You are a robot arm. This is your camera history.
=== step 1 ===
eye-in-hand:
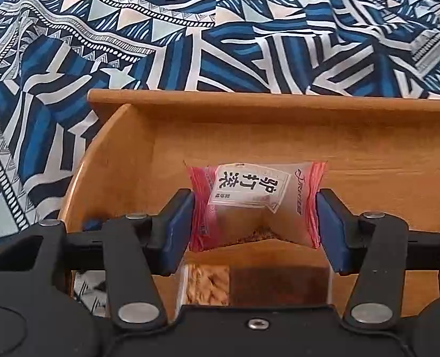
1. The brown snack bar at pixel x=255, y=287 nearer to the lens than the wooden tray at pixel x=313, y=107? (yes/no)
Yes
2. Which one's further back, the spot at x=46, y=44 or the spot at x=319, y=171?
spot at x=46, y=44
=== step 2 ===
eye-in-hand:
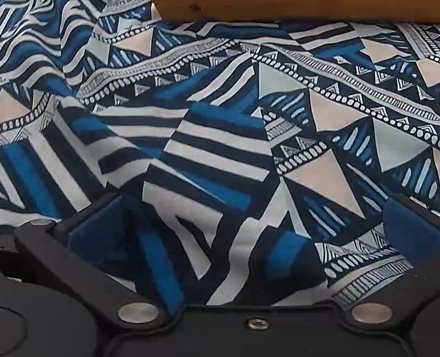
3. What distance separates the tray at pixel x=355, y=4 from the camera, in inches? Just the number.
9.8
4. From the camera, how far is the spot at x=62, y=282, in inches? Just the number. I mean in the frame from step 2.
2.9
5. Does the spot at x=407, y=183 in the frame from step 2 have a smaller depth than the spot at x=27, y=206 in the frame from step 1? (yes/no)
Yes
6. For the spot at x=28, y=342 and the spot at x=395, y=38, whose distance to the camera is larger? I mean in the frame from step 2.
spot at x=395, y=38
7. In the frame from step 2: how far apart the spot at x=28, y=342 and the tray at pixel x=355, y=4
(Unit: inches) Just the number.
10.8
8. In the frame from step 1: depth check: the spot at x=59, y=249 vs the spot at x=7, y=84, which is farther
spot at x=7, y=84
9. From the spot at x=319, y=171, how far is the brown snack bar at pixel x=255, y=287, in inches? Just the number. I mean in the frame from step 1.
2.4
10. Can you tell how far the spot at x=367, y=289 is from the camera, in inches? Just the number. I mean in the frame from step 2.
5.1
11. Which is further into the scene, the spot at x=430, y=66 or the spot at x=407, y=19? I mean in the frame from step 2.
spot at x=407, y=19
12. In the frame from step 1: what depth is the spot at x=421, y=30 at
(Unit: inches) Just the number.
11.7
